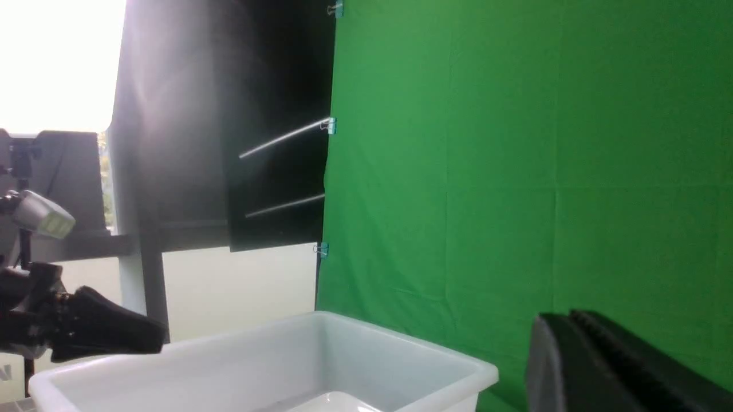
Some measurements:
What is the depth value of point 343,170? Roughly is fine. roughly 104 cm
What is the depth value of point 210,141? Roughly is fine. roughly 128 cm
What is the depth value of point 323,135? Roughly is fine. roughly 111 cm
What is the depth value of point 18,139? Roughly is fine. roughly 81 cm
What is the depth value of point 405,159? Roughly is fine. roughly 92 cm
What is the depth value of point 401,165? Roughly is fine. roughly 92 cm
